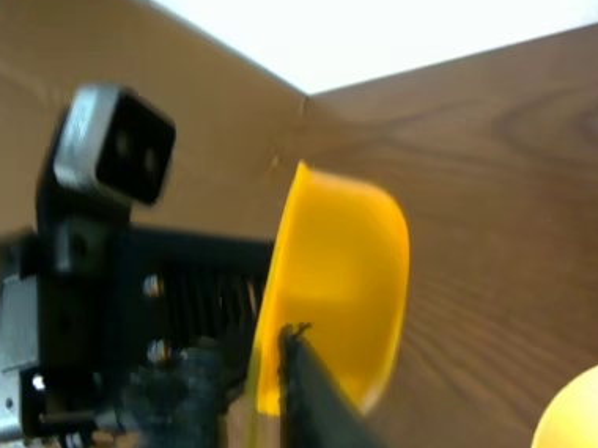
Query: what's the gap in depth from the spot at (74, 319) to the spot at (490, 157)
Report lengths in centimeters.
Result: 36.6cm
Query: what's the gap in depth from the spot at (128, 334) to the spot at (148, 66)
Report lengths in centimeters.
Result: 70.4cm
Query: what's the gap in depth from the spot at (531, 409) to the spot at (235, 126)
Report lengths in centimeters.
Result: 55.1cm
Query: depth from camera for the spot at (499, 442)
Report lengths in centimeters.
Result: 39.2cm
